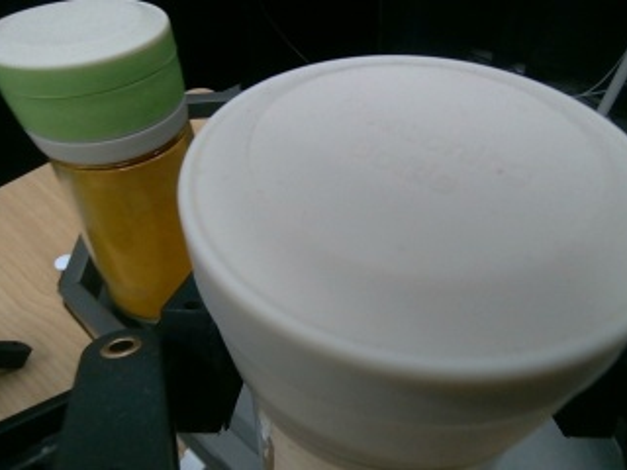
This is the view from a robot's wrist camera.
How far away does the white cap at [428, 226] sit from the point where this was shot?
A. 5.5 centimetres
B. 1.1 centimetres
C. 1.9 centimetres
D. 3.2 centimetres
A
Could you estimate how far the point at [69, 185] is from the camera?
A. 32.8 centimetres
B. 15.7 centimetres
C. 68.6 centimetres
B
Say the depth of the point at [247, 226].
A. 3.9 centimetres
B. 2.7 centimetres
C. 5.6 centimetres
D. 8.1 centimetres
C
